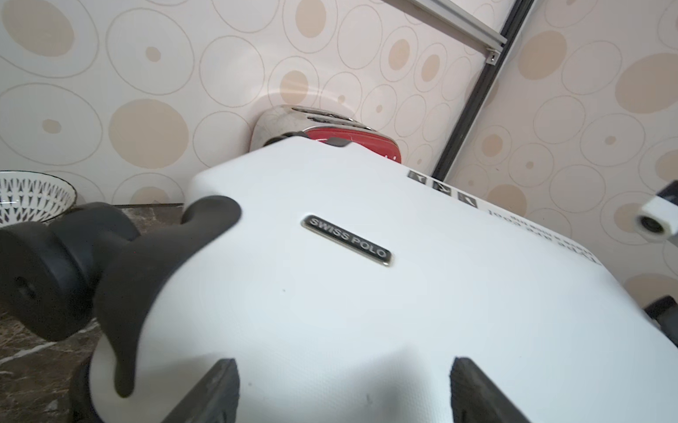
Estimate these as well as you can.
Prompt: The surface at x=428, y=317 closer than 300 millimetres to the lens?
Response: Yep.

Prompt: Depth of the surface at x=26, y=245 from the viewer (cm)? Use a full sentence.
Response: The estimated depth of the surface at x=26, y=245 from the camera is 12.1 centimetres.

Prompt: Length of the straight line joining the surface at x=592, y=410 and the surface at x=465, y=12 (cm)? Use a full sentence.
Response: The vector from the surface at x=592, y=410 to the surface at x=465, y=12 has a length of 71.4 centimetres.

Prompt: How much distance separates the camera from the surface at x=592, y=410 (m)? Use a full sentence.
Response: The range from the camera to the surface at x=592, y=410 is 0.130 metres.

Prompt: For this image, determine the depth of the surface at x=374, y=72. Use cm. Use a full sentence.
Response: The camera sees the surface at x=374, y=72 at a depth of 62.5 centimetres.

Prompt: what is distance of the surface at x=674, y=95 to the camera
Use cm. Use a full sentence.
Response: Along the camera's viewing axis, the surface at x=674, y=95 is 55.0 centimetres out.

